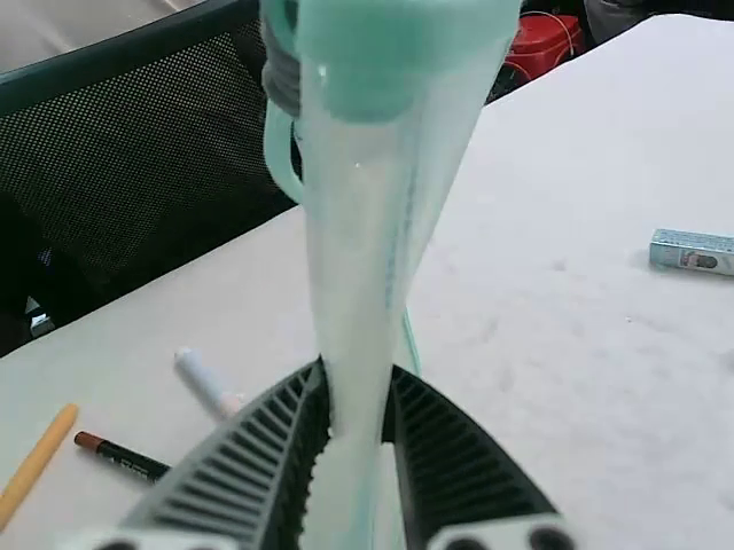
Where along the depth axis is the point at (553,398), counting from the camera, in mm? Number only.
238
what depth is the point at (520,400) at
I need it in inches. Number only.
9.5
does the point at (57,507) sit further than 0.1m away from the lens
yes
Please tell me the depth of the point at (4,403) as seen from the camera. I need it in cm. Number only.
34.7
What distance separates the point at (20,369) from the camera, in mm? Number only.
369
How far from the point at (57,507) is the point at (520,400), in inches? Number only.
9.7
